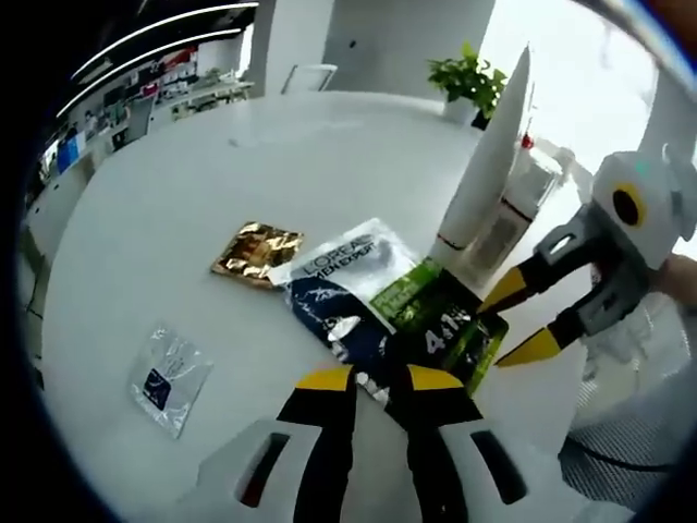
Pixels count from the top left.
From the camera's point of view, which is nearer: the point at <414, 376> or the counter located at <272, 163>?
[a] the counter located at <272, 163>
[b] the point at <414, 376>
b
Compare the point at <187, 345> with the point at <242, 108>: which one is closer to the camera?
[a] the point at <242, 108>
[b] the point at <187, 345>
b
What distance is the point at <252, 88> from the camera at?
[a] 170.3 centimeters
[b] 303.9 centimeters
a
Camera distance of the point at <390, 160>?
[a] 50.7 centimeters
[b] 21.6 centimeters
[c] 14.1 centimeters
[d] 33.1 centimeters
d
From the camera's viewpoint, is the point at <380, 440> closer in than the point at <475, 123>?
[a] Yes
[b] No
a
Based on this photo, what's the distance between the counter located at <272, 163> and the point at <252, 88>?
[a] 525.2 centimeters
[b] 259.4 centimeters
b
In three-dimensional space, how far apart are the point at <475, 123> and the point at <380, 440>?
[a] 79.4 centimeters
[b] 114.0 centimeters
b
